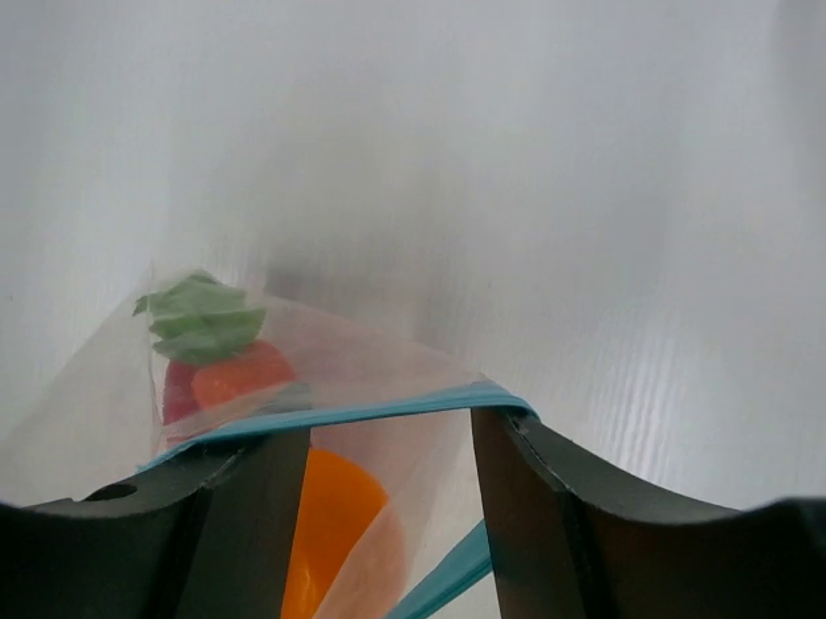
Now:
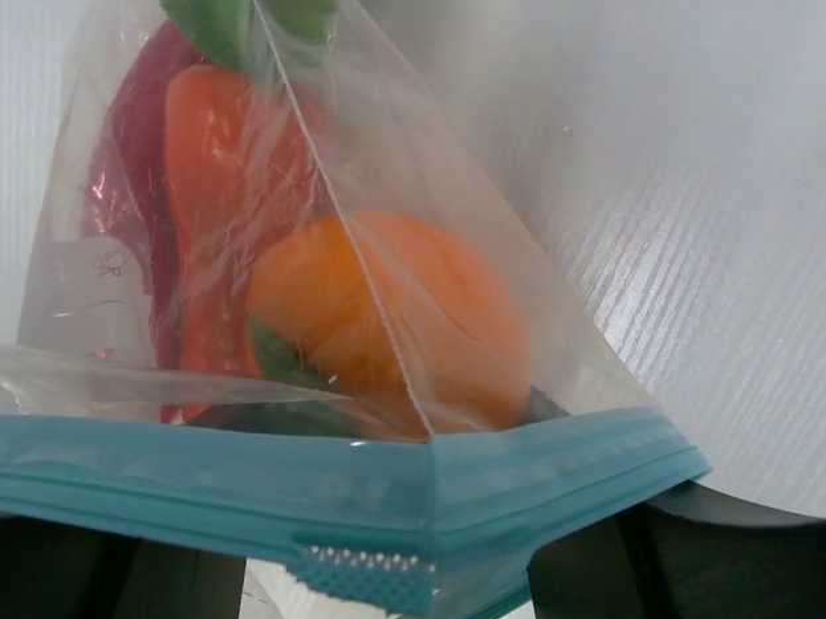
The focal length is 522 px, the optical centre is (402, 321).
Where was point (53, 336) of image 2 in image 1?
hidden
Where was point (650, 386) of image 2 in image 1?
hidden
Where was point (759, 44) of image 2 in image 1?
[597, 358]
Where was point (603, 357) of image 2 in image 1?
hidden
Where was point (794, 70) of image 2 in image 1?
[619, 370]
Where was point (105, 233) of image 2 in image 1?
hidden
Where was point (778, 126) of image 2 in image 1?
[620, 397]
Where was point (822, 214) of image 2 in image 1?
[658, 441]
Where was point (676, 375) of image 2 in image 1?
hidden
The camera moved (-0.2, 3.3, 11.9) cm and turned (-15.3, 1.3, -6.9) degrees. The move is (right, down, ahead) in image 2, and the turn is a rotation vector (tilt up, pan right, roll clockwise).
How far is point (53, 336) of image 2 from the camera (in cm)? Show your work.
In image 1: hidden, so can't triangulate
Depth by eye ≈ 19.6 cm
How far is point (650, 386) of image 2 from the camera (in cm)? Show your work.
In image 1: hidden, so can't triangulate
Depth by eye ≈ 16.4 cm
